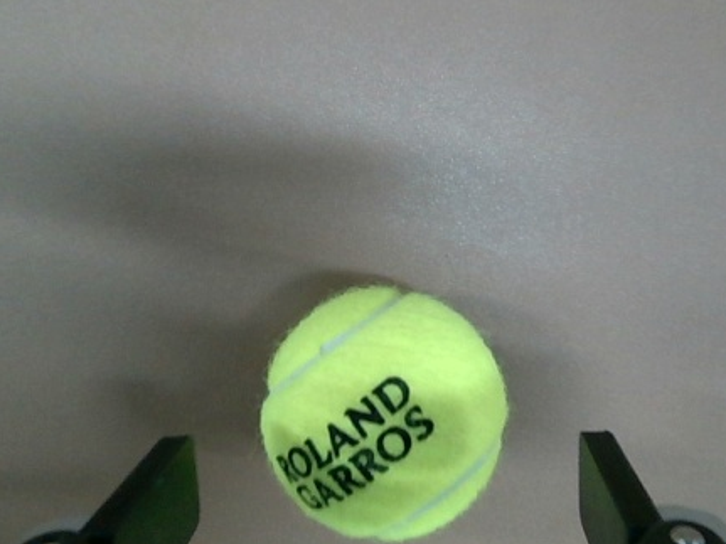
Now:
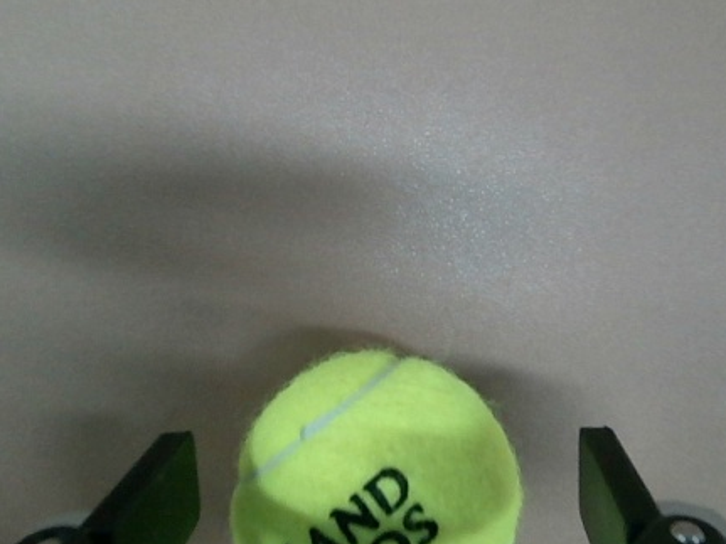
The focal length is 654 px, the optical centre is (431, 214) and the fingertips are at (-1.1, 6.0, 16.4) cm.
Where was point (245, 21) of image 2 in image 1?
out of view
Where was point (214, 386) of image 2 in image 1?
[232, 340]
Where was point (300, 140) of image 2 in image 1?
[318, 105]
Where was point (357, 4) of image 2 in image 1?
out of view
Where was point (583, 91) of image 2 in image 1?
[571, 62]
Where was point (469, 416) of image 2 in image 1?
[463, 340]
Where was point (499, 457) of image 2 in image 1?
[488, 374]
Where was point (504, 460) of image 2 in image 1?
[492, 377]
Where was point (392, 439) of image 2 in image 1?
[396, 355]
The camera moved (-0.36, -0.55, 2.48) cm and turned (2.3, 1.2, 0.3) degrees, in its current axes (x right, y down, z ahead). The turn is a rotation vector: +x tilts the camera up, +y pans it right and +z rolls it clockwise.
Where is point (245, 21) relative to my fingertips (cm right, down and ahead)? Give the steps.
Same point in image 1: out of view, so can't triangulate
Estimated depth ≈ 18.1 cm
Right of the camera = (x - centre x) · depth / focal length = (245 - 431) · 18.1 / 654 = -5.1 cm
Down from the camera = (y - centre y) · depth / focal length = (21 - 214) · 18.1 / 654 = -5.3 cm
From the fingertips = (right, down, depth) - fingertips = (-5.1, -5.3, 18.1) - (-1.1, 6.0, 16.4) = (-4.0, -11.3, 1.7) cm
Would the fingertips close on that exact spot? no
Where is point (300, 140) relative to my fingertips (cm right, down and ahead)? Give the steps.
Same point in image 1: (318, 105)
Lens distortion: small
With the camera's turn undone = (318, 105) rotated by (-2.3, -1.2, -0.3) degrees = (304, 132)
Disparity in y = 132 - 140 = -8 px, too small to triangulate
Estimated depth ≈ 18.4 cm
Right of the camera = (x - centre x) · depth / focal length = (300 - 431) · 18.4 / 654 = -3.7 cm
Down from the camera = (y - centre y) · depth / focal length = (140 - 214) · 18.4 / 654 = -2.1 cm
From the fingertips = (right, down, depth) - fingertips = (-3.7, -2.1, 18.4) - (-1.1, 6.0, 16.4) = (-2.6, -8.1, 2.0) cm
Would the fingertips close on that exact spot? no
